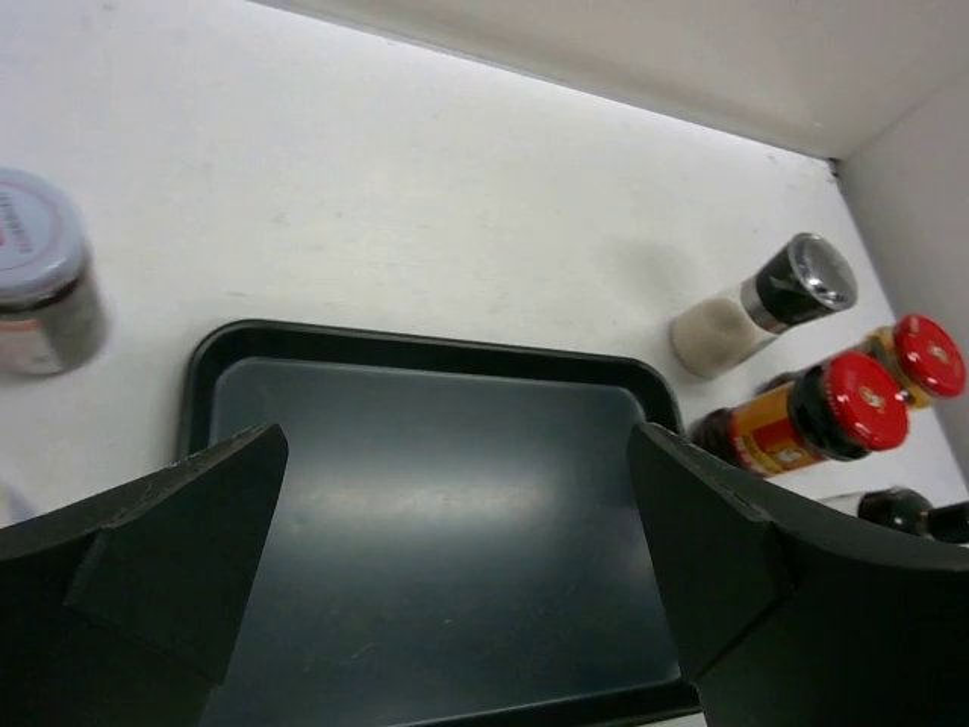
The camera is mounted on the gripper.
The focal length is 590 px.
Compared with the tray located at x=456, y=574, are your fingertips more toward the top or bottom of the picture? top
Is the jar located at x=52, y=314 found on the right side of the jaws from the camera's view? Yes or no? no
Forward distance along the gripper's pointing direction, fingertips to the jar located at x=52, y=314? 10.8 centimeters
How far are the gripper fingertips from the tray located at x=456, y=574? 23.6 centimeters
